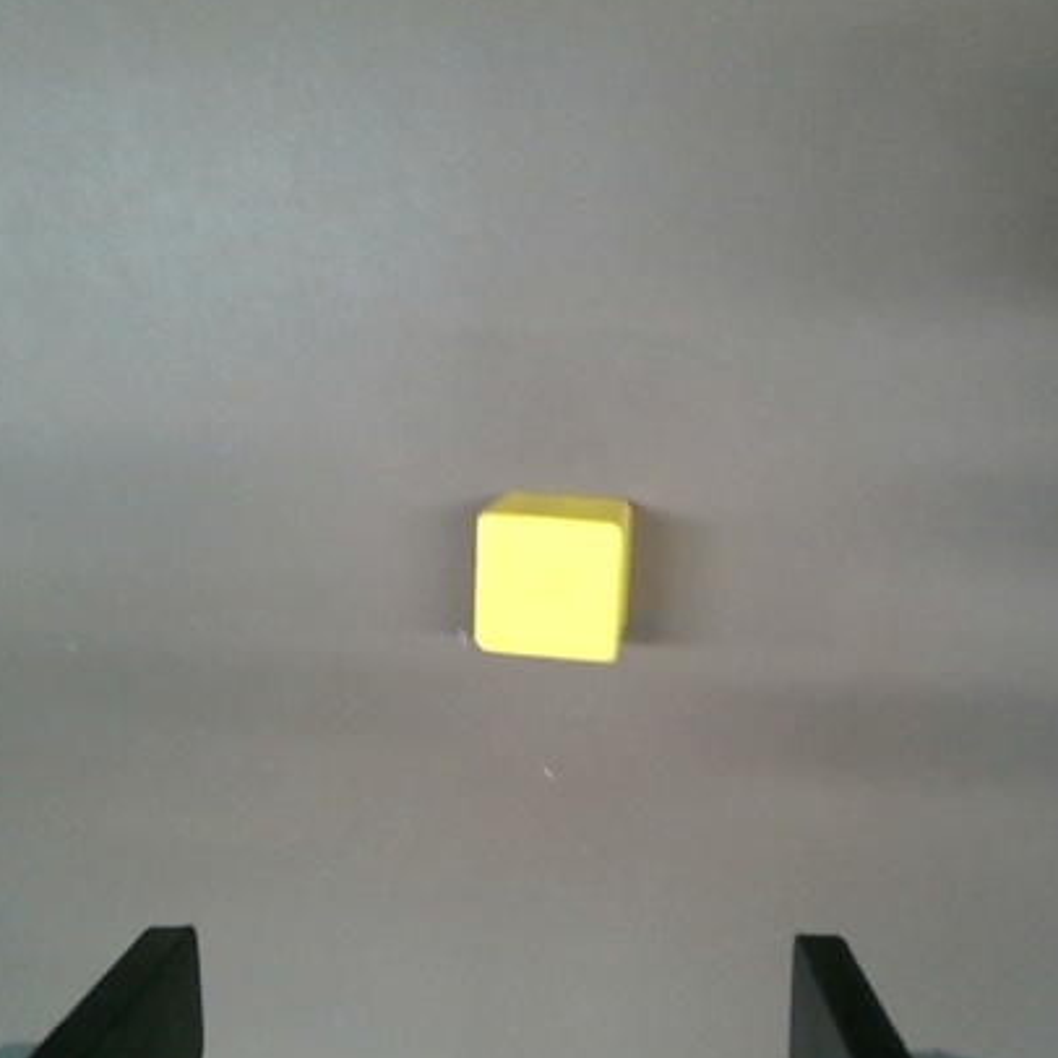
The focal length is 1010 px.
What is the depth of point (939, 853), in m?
0.409
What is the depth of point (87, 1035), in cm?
11.9
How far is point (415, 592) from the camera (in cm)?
40.7
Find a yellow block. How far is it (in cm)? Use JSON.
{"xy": [551, 582], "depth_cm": 34.6}
